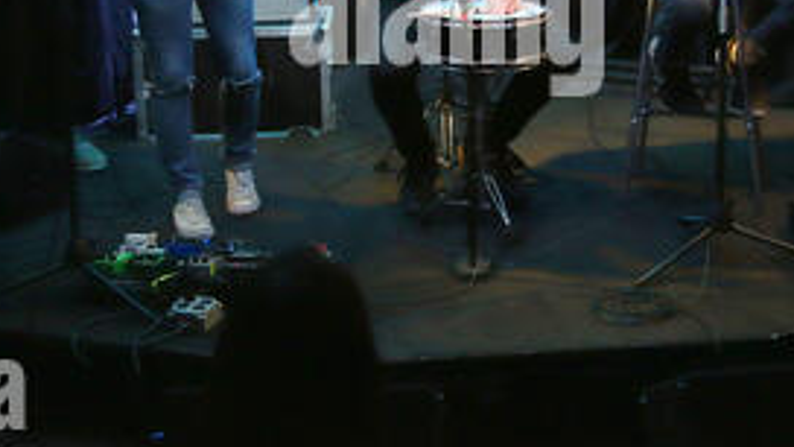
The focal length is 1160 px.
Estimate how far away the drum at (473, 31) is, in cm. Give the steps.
Endpoints: (416, 17), (545, 20)
Physical size ~ 39.2 cm
Apparent size = sqrt((545 - 416)**2 + (20 - 17)**2) = 129 px
Distance = focal length * physical size / apparent size = 1160 * 39.2 / 129 = 352.5 cm
